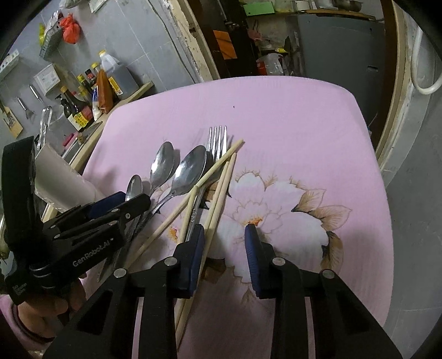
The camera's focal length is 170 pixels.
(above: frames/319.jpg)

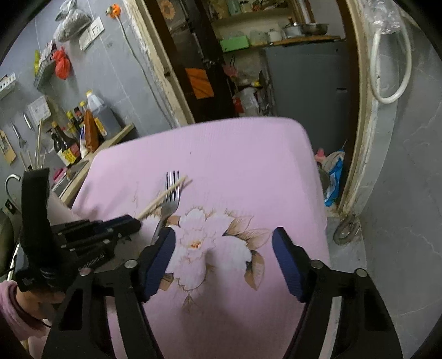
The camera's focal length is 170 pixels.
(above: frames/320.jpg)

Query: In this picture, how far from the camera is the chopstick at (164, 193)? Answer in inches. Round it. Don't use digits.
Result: nine inches
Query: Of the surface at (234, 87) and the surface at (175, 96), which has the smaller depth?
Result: the surface at (175, 96)
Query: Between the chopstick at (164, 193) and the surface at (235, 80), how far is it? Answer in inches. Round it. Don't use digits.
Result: sixty-six inches
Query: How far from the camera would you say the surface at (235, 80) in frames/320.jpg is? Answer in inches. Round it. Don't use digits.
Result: fifty-eight inches
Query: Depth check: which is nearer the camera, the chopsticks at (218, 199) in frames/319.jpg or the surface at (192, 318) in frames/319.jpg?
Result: the surface at (192, 318) in frames/319.jpg
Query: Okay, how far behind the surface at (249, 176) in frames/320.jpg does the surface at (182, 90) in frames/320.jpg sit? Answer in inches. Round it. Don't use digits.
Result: fifteen inches
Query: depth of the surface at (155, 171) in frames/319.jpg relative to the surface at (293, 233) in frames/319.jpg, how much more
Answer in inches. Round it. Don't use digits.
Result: three inches
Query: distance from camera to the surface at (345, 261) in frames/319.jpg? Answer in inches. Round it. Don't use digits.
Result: three inches
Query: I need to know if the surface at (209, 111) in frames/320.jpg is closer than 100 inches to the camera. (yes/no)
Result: yes
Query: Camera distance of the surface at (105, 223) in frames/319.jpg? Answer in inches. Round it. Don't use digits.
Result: four inches
